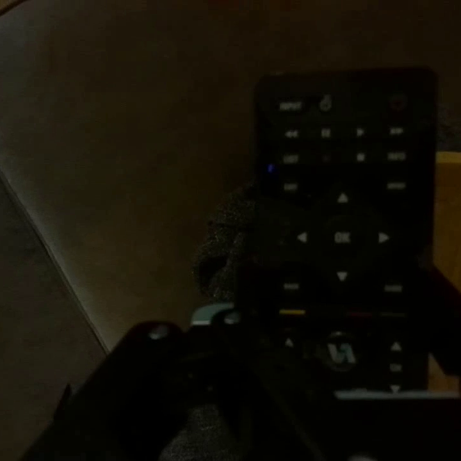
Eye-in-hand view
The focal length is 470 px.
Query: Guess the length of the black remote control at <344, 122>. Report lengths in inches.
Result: About 3.9 inches.
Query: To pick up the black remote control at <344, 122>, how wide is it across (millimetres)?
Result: About 57 millimetres.
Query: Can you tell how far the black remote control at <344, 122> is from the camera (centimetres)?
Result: About 15.0 centimetres.
